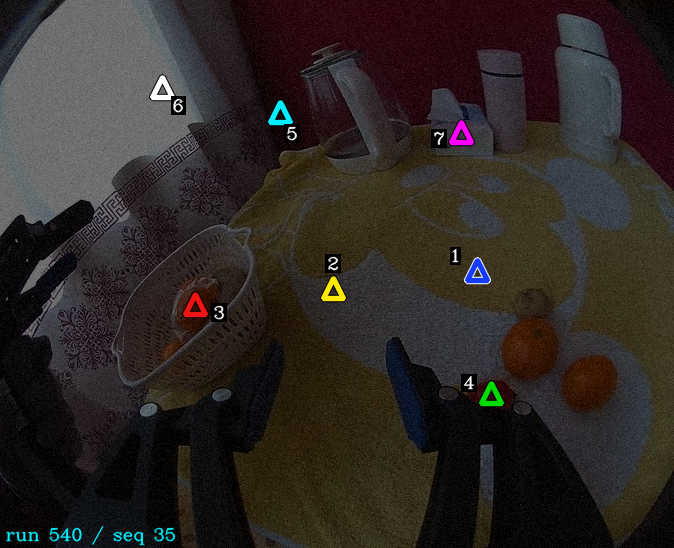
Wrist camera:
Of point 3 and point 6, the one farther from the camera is point 6.
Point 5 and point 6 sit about 44.7 centimeters from each other.
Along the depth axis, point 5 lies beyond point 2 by 53.4 centimeters.
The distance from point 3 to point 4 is 22.5 centimeters.
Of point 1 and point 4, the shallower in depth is point 4.
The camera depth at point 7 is 29.0 centimeters.
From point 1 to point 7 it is 22.7 centimeters.
